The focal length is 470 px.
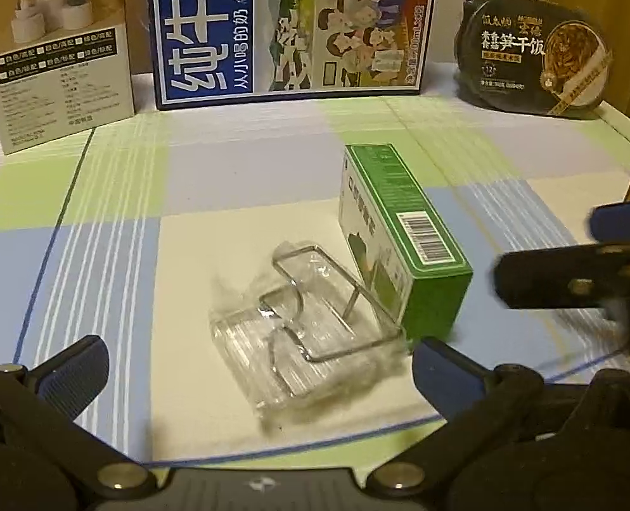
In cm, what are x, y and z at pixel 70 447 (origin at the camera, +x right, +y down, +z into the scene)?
(-3.8, 3.2, 6.4)

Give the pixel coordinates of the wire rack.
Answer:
(309, 323)

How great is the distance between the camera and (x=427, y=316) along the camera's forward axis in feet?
0.678

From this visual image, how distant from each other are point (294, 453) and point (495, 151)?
32.3 cm

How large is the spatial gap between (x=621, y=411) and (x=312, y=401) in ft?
0.475

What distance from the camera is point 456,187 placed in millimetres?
344

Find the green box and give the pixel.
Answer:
(404,241)

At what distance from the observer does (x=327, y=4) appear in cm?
38.5

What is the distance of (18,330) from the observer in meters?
0.210

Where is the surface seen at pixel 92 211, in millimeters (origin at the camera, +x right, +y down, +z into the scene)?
(-147, -28, 289)

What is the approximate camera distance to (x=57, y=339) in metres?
0.211

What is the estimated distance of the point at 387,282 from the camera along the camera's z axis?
0.220 m

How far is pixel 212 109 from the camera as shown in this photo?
1.367 ft

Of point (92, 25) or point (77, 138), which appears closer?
point (92, 25)

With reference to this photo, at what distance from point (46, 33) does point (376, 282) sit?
31.2cm

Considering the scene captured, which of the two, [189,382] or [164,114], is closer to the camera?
[189,382]

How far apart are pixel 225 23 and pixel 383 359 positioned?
12.31 inches

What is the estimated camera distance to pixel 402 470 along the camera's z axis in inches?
2.55

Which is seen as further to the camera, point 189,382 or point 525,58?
point 525,58
